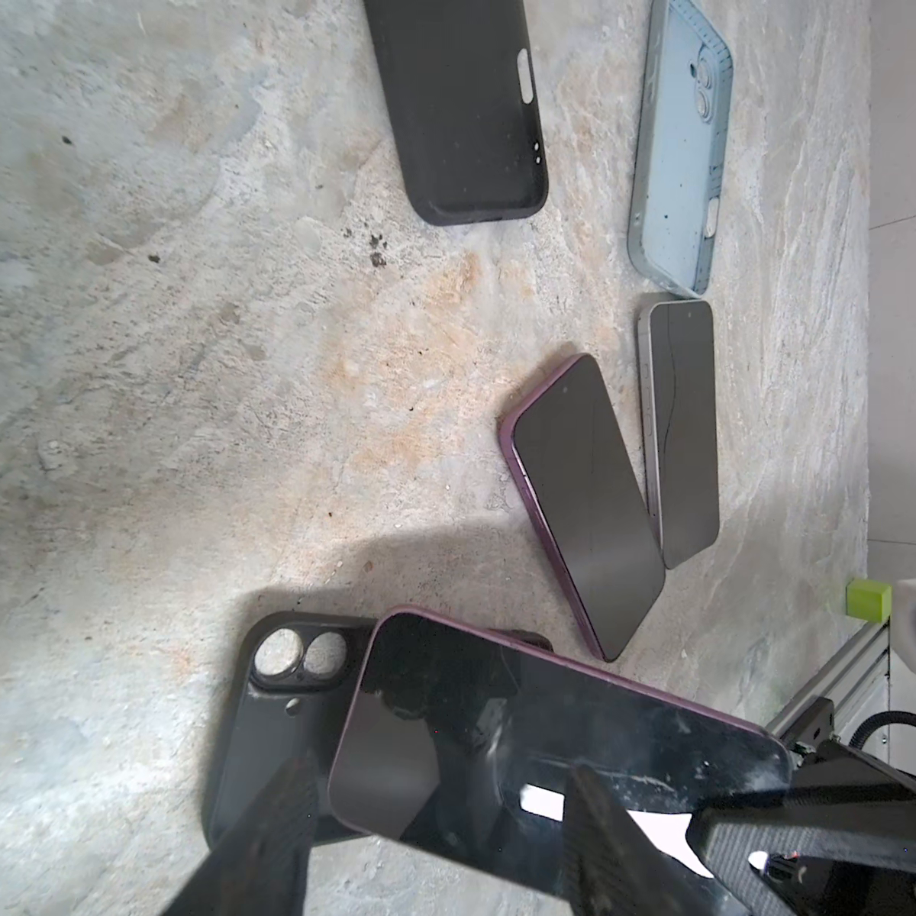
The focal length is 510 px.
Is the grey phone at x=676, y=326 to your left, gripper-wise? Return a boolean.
false
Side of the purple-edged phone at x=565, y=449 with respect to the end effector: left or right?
Confirmed: right.
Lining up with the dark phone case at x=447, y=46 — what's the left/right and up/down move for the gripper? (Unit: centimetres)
Move 0.6 centimeters right and 14.3 centimeters up.
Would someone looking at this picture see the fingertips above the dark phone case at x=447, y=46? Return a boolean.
False.
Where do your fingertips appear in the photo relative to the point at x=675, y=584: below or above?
In the photo, the fingertips are below the point at x=675, y=584.
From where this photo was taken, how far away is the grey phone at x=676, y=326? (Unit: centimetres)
I'd estimate 29.6 centimeters.
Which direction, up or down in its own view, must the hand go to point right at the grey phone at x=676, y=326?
That's a move up.
